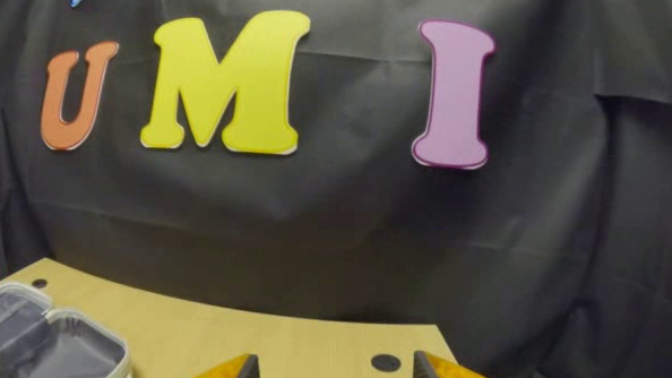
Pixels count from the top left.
(1) Could you check if pixel (x=148, y=7) is closer to the camera than 29 cm? Answer yes or no.
Solution: no
(2) Looking from the camera, how much further away is pixel (x=153, y=218) than pixel (x=330, y=348)? (in cm) Digits only.
Solution: 10.6
(3) 100 cm: is pixel (x=451, y=7) farther than that from the camera? Answer yes or no.
Solution: no
(4) Estimate the camera's range to pixel (x=600, y=15). (in cm) Digits only.
Solution: 67.0
(5) Work out how far pixel (x=200, y=177) is from the camera's viewpoint. (in cm) Digits only.
Solution: 70.5
(6) How far back from the lens is pixel (x=171, y=11)? (in cm) Digits only.
Solution: 70.4
